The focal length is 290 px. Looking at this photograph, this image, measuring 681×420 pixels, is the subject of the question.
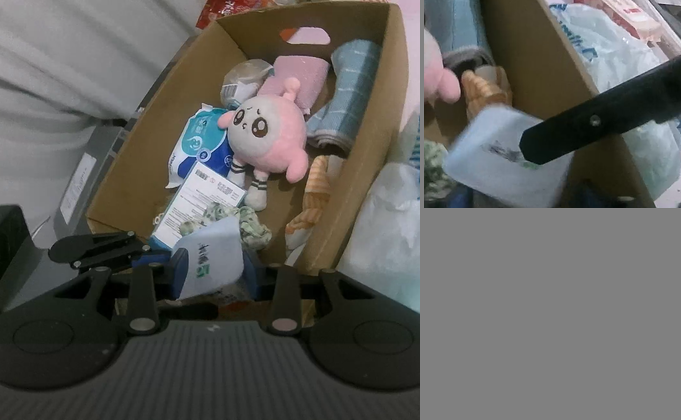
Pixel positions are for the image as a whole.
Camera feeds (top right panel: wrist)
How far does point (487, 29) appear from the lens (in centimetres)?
35.9

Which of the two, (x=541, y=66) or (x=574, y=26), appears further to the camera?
(x=574, y=26)

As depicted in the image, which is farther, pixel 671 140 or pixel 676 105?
pixel 671 140

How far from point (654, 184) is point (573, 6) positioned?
228 millimetres

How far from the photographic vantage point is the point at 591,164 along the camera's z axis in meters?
0.202

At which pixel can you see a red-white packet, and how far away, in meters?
(617,10), 0.558 meters

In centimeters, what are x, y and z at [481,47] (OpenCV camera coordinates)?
(-7.3, -5.9, 29.5)

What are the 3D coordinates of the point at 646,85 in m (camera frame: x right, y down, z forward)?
(0.038, -0.007, 0.115)

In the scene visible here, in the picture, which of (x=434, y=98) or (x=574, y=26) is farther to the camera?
(x=574, y=26)

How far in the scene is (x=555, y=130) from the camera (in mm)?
129

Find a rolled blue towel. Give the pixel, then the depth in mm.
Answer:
[456, 21], 308 mm

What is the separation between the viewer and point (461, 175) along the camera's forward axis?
0.142 metres

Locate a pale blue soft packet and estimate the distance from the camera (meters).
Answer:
(508, 163), 0.148 meters

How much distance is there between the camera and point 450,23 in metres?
0.310

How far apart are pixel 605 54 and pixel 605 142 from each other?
12.8 centimetres

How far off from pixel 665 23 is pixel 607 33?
40.1 centimetres

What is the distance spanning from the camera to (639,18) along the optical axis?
0.577 m

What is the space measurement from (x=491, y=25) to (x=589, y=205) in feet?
0.937

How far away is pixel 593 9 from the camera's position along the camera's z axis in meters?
0.352

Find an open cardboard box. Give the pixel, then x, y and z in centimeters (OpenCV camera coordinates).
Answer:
[535,26], at (-1.6, -7.5, 27.5)

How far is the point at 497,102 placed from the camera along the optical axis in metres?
0.268
